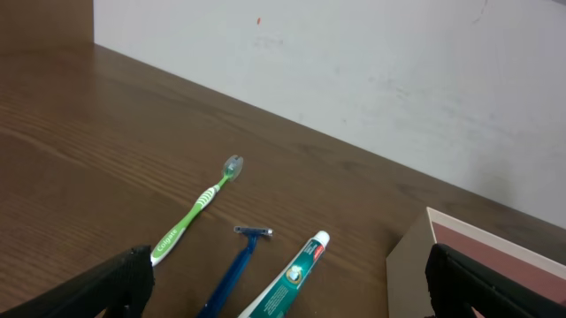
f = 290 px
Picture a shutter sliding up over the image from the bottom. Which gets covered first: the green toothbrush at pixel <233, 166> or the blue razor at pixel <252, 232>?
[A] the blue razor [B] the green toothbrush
[A] the blue razor
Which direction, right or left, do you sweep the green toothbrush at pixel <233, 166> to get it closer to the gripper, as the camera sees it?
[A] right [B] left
[A] right
